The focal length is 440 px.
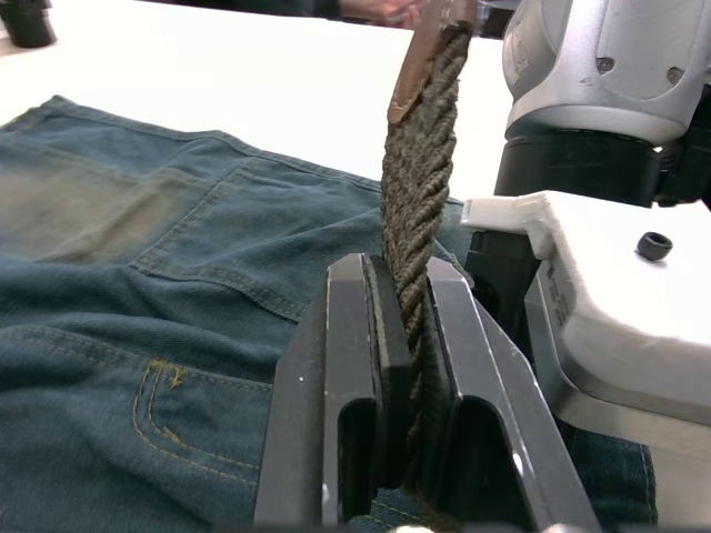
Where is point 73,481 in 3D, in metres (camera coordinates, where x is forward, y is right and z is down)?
(0.186, -0.118, 0.091)

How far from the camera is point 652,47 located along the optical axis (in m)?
0.124

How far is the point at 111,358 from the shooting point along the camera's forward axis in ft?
0.721

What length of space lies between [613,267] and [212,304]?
0.218 m

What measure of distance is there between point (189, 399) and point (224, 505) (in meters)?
0.052

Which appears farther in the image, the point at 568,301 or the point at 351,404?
the point at 568,301

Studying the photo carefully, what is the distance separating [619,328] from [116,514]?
0.650 ft

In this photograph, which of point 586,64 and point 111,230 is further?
point 111,230

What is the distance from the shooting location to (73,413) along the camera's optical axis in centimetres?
20.1

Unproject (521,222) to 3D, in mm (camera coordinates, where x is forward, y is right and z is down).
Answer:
(121, 47, -12)

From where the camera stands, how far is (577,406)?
3.41 inches

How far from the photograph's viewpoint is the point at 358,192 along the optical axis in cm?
36.7

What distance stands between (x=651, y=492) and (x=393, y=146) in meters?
0.195

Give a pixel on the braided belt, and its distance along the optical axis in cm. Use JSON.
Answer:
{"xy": [421, 200], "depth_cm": 7.3}

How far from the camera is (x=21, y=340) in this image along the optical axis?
0.212m

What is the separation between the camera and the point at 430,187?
0.238 feet

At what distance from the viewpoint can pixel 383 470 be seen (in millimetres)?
65

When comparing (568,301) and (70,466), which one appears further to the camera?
(70,466)
